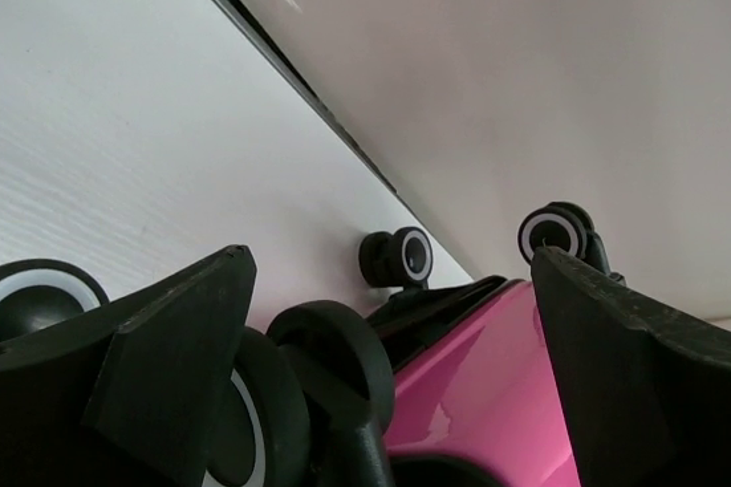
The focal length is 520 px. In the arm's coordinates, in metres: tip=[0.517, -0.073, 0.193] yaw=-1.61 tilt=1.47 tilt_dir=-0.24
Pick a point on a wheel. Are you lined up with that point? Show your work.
Wheel: pixel (31, 296)
Going straight down, the gripper lands at: (26, 320)
Gap right in the image: about -0.026 m
Gap up in the image: about -0.002 m
Image right, in the arm's axes = (cos(yaw), sin(yaw)) = (cos(-1.61), sin(-1.61)) = (-0.039, -0.999)
Image up, in the arm's axes = (-sin(yaw), cos(yaw)) = (0.999, -0.039)
Move = gap right * image right + gap up * image up = -0.026 * (-0.039, -0.999) + (-0.002) * (0.999, -0.039) = (-0.001, 0.026) m
New position = tip + move = (0.517, -0.073) + (-0.001, 0.026) = (0.516, -0.047) m
Distance to move = sqrt((-0.001)^2 + 0.026^2) = 0.026 m
Lined up (within 0.02 m)? 0.026 >= 0.02, so no
